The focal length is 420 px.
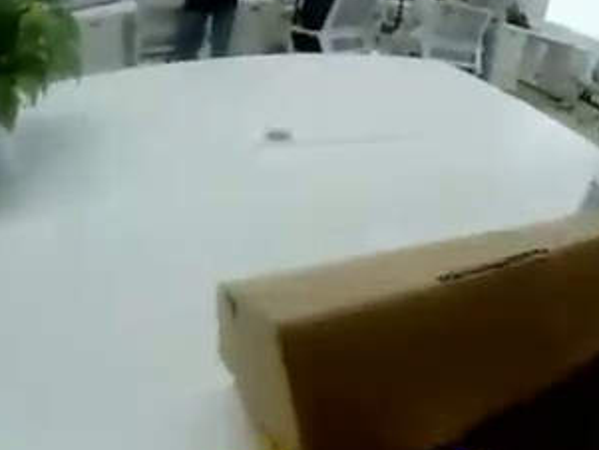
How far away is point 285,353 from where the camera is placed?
0.084 m

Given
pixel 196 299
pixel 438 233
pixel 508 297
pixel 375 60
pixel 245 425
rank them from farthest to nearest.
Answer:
pixel 375 60, pixel 438 233, pixel 196 299, pixel 245 425, pixel 508 297

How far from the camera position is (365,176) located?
0.535 meters

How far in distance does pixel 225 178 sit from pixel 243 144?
0.103m

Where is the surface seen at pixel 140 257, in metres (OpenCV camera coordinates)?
(-0.156, 0.029, 0.388)

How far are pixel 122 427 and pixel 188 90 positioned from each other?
2.367 feet

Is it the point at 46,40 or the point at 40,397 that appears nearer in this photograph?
the point at 40,397

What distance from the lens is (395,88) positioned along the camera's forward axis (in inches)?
35.28

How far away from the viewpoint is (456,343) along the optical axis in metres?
0.094

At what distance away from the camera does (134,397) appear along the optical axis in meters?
0.263

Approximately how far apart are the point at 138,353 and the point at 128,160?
0.345 metres

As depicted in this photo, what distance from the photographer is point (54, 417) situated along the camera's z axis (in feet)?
0.794

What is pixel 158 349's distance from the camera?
0.300 metres

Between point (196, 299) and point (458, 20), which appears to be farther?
point (458, 20)

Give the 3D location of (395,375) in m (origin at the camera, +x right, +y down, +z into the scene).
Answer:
(0.021, 0.034, 0.088)

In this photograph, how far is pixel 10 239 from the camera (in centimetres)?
40.7

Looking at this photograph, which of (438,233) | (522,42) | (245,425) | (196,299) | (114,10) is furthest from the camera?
(522,42)

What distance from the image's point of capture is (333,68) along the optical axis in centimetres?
100.9

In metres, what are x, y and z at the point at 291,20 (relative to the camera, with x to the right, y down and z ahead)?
(-0.099, -1.489, 2.815)

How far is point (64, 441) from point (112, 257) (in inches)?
7.67

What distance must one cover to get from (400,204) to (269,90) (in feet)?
1.503

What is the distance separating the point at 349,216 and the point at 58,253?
0.318 m

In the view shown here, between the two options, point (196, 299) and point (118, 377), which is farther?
point (196, 299)
